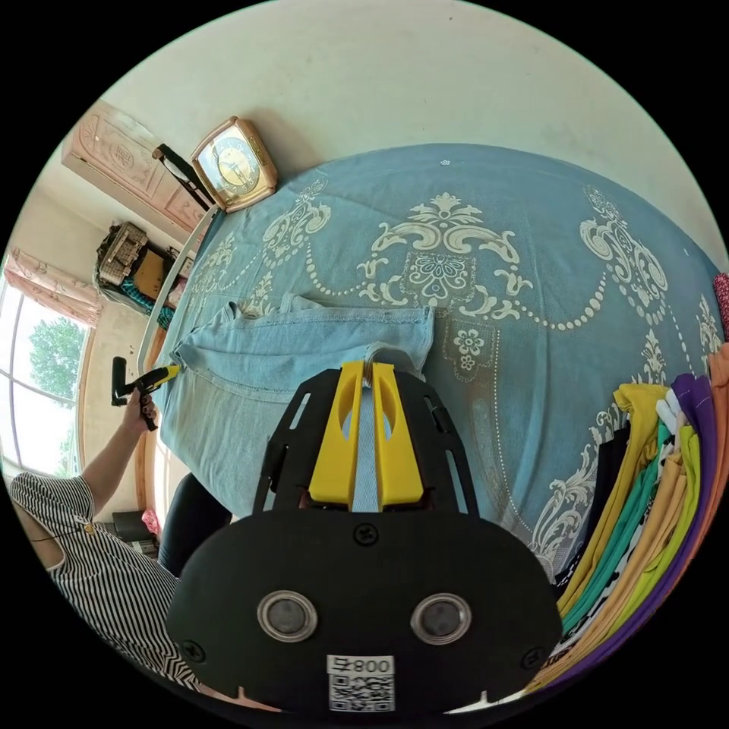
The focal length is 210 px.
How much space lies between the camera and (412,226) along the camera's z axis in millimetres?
360

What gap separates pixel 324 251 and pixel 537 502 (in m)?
0.598

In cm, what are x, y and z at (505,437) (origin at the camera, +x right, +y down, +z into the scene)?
(17.8, 8.5, 23.5)

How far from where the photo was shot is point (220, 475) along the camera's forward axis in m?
0.350

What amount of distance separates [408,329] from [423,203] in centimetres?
30.4

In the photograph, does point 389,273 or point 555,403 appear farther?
point 389,273

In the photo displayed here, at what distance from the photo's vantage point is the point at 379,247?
14.99 inches

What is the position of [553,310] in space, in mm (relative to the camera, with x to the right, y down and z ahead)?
(281, -92, 241)

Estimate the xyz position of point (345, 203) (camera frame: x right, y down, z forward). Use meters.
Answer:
(-0.059, -0.434, 0.451)

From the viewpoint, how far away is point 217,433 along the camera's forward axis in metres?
0.391

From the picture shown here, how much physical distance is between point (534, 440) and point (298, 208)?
2.626ft

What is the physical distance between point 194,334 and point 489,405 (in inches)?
30.90

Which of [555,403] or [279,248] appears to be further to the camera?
[279,248]

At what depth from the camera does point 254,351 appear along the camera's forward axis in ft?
1.393

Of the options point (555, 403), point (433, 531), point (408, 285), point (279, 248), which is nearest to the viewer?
point (433, 531)

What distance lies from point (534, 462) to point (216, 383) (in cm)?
64.1

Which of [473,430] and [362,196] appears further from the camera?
[362,196]

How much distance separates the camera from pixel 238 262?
588 millimetres

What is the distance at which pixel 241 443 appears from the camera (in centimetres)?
36.0

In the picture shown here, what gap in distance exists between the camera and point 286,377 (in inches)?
14.61

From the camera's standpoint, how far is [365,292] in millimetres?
368

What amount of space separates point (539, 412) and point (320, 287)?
437 millimetres

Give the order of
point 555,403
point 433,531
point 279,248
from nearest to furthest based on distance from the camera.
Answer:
1. point 433,531
2. point 555,403
3. point 279,248
